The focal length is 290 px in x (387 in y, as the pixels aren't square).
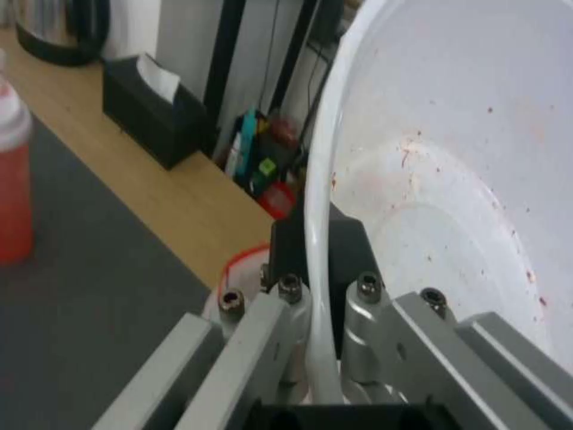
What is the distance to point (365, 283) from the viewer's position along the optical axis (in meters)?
0.094

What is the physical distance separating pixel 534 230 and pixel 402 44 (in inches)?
4.72

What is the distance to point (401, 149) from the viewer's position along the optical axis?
0.598 ft

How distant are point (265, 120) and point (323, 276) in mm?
1152

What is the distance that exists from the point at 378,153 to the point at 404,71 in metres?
0.037

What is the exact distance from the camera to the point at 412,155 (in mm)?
184

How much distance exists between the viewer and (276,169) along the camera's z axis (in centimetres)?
121.4

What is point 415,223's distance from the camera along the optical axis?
18.2cm

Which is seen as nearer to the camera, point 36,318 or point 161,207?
point 36,318

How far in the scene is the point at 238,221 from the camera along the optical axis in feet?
2.268

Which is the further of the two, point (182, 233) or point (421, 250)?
point (182, 233)

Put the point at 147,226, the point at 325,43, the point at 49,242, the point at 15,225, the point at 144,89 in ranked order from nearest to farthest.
the point at 15,225 < the point at 49,242 < the point at 147,226 < the point at 144,89 < the point at 325,43

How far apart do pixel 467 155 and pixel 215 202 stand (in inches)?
23.02

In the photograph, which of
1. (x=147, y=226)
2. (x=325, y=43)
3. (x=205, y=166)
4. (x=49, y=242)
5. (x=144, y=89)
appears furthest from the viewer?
(x=325, y=43)

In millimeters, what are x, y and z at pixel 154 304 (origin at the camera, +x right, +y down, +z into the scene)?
(-226, 115, 488)

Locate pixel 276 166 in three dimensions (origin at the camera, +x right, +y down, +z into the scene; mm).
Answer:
(-48, -150, 1209)

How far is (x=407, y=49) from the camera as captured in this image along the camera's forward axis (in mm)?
160

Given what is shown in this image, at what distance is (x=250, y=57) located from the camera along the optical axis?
1.057m

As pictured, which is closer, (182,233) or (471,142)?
(471,142)

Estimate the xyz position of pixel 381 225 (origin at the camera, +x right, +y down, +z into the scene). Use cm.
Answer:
(5.8, 0.5, 17.9)

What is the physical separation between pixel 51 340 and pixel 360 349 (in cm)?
47.5

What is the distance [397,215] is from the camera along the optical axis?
18.1 centimetres

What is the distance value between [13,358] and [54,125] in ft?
1.270
